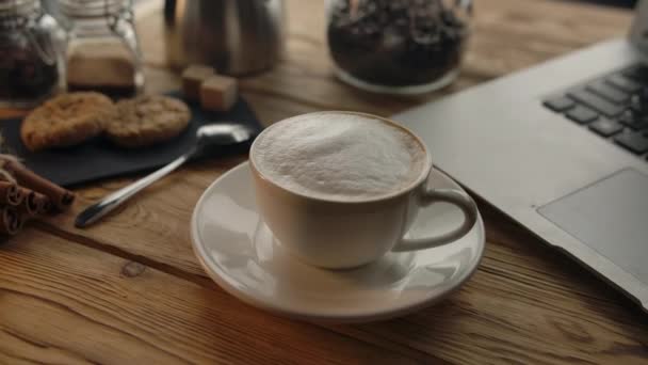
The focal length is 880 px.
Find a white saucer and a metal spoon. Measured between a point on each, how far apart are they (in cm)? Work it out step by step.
White saucer: pixel (323, 288), depth ≈ 45.1 cm
Metal spoon: pixel (203, 144), depth ≈ 58.0 cm
Offset in the image plane ≈ 11.2 cm
Depth offset = 58.0 - 45.1 = 12.9 cm
Distance = sqrt(offset in the image plane^2 + depth offset^2) = sqrt(11.2^2 + 12.9^2) = 17.1 cm
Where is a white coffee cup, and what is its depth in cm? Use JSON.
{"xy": [356, 217], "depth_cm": 43.5}
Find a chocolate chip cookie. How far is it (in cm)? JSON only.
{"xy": [66, 121], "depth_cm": 57.1}
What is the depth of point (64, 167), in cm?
55.7
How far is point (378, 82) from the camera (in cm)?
67.6
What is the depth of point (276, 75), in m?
0.712
